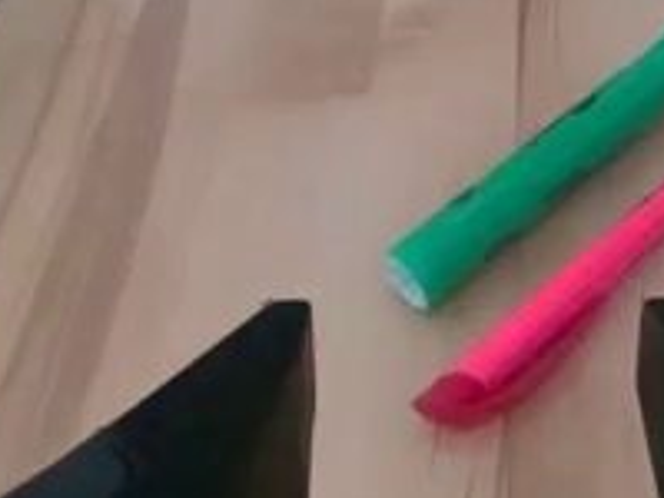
Prompt: Guess how far the surface at (396, 473) is from the lens. Report lengths in metres.
Response: 0.253 m

Prompt: From this vantage point, how far off is the surface at (512, 58)? Report lengths in metres.
Response: 0.332 m

Prompt: How far does the surface at (599, 4) lie from the point of view of this shot? Report lengths in metres.
Response: 0.338 m

Prompt: Judging from the image, how far is the surface at (396, 473) from the surface at (180, 253)? Report lengths in metres.
Response: 0.098 m

Prompt: hey which is further back, the surface at (635, 493) or the surface at (559, 154)
Response: The surface at (559, 154)

Prompt: Pick the farther one: the surface at (579, 320) or the surface at (180, 253).
Response: The surface at (180, 253)

